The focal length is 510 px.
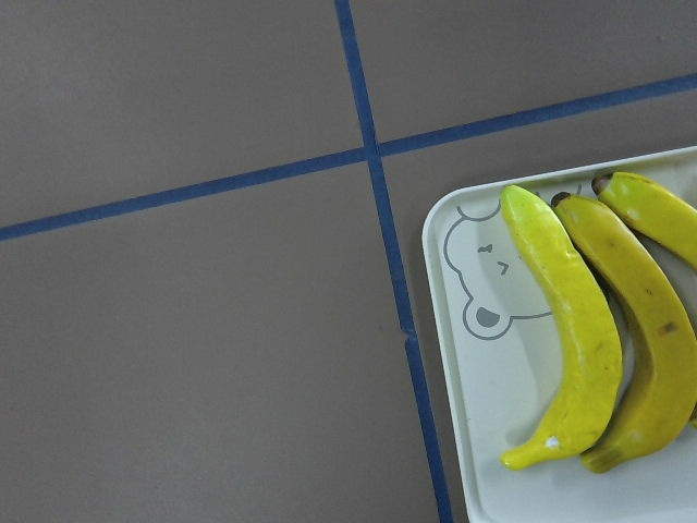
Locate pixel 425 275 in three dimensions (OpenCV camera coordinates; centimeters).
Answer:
(5.5, 0.8, 36.8)

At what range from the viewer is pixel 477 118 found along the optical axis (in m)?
0.356

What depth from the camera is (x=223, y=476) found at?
39.0cm

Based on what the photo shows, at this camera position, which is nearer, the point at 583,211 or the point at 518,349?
the point at 583,211

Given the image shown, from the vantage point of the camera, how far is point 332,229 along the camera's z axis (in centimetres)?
36.9

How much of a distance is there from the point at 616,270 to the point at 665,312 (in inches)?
1.61

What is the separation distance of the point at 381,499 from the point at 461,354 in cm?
12.6

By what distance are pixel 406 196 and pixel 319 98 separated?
0.094 meters

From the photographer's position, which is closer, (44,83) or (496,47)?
(496,47)

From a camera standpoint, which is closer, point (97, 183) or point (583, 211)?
point (583, 211)

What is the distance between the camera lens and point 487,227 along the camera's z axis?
1.181ft

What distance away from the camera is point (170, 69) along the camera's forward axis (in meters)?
0.368

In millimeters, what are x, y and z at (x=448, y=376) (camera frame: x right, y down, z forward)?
(71, 80, 361)

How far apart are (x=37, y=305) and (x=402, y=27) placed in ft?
1.124

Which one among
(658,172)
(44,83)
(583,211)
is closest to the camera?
(583,211)

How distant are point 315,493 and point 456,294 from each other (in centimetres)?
18.5

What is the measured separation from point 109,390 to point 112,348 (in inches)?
1.33

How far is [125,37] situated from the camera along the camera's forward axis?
0.368 metres

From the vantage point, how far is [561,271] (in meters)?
0.329

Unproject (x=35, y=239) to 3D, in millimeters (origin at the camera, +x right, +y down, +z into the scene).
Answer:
(-240, -19, 386)

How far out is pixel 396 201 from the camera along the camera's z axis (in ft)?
1.195

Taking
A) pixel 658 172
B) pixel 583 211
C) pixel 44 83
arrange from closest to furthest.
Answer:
pixel 583 211 → pixel 658 172 → pixel 44 83

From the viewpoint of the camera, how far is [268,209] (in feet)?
1.218
